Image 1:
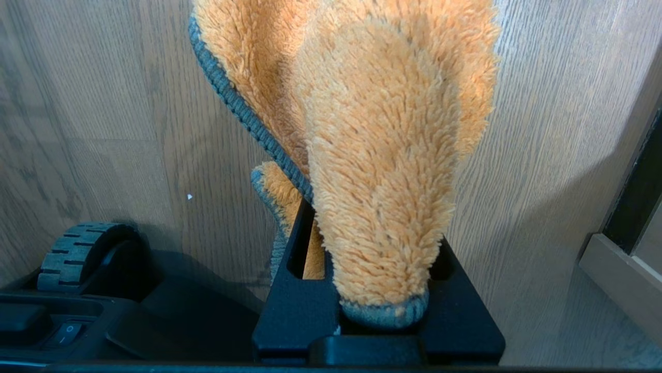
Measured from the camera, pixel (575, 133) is 409 mm away.
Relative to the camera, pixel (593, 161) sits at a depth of 428 mm.
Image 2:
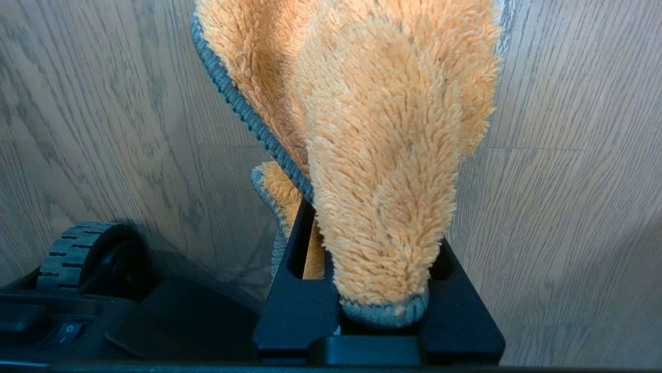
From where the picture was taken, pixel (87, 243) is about 408 mm away.
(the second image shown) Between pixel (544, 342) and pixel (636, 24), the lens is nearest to pixel (636, 24).
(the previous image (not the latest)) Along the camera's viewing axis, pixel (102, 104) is 427 mm out.
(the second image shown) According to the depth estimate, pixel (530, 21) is 353 mm from the camera.
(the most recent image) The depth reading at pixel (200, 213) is 481 mm.
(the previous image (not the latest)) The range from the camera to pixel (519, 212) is 461 mm.
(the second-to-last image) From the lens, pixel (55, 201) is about 495 mm away.
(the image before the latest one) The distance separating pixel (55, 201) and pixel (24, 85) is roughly 167 mm.
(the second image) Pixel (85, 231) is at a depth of 424 mm.
